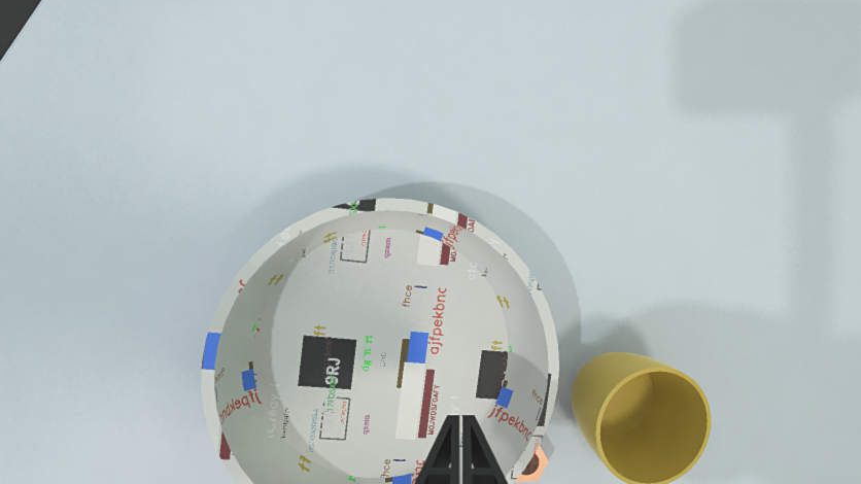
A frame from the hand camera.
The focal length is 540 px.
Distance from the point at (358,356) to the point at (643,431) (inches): 5.0
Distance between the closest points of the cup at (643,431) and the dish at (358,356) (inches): 0.6
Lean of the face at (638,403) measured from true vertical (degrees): 90
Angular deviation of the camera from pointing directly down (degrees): 10
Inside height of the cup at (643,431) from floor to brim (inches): 1.2
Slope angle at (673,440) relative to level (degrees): 85
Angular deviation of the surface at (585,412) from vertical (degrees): 4
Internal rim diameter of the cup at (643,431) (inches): 1.7
